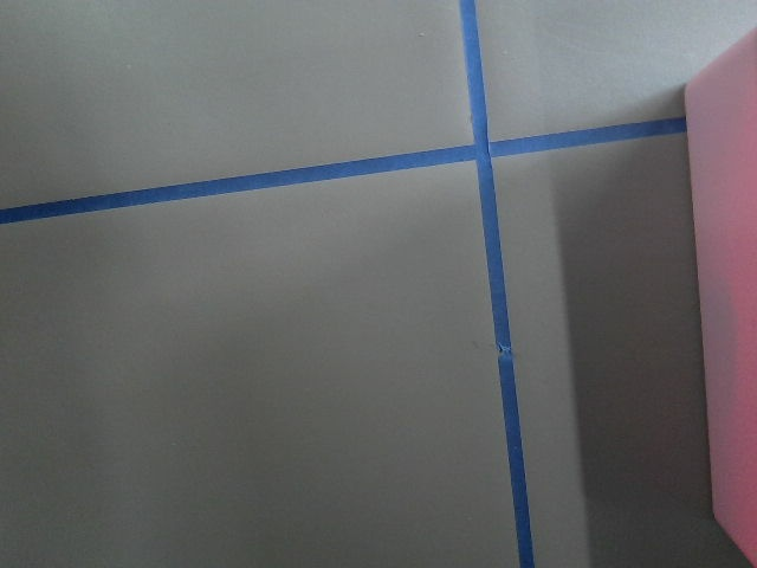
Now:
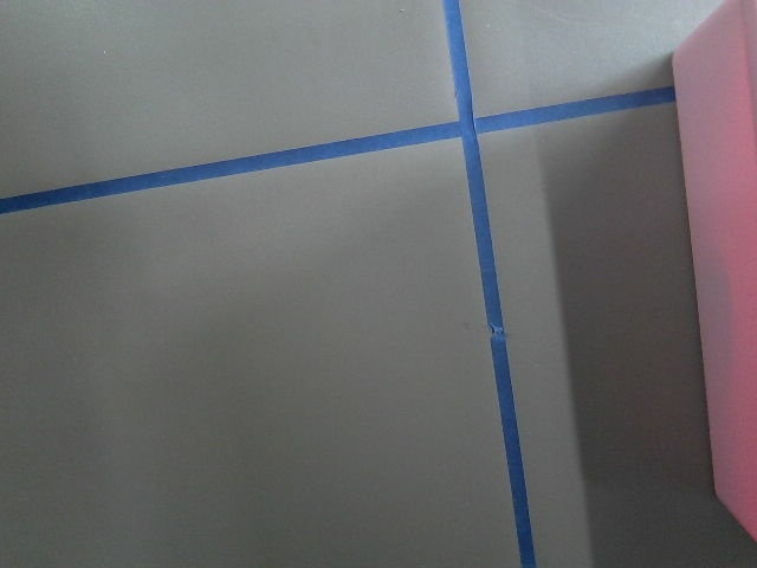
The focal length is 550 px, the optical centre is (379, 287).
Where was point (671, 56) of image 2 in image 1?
[683, 88]
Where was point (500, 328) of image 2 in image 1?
[508, 347]
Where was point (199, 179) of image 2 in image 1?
[217, 193]
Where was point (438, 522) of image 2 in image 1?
[441, 534]
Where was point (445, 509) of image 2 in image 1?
[448, 522]
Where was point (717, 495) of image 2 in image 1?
[714, 515]
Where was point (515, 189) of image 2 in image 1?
[526, 213]
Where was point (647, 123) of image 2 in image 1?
[658, 152]
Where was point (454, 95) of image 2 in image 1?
[470, 119]
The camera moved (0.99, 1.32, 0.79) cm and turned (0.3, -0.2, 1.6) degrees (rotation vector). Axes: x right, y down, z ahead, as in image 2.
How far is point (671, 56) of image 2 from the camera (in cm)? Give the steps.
Same point in image 1: (683, 88)
Lens distortion: small
Corrected for the turn = (683, 88) rotated by (-0.3, 0.2, -1.6) degrees = (679, 82)
Disparity in y = 82 - 56 = 26 px
Pixels from centre = 82 - 287 = -205 px
Depth = (focal length * move down - pixels from centre * move ahead) / disparity = (550 * 1.32 - (-205) * 0.79) / 26 = (726 - (-161.95)) / 26 = 887.95 / 26 = 34.2 cm
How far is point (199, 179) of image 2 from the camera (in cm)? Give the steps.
Same point in image 1: (217, 193)
Lens distortion: small
Corrected for the turn = (217, 193) rotated by (-0.3, 0.2, -1.6) degrees = (217, 201)
Disparity in y = 201 - 179 = 22 px
Pixels from centre = 201 - 287 = -86 px
Depth = (focal length * move down - pixels from centre * move ahead) / disparity = (550 * 1.32 - (-86) * 0.79) / 22 = (726 - (-67.94)) / 22 = 793.94 / 22 = 36.1 cm
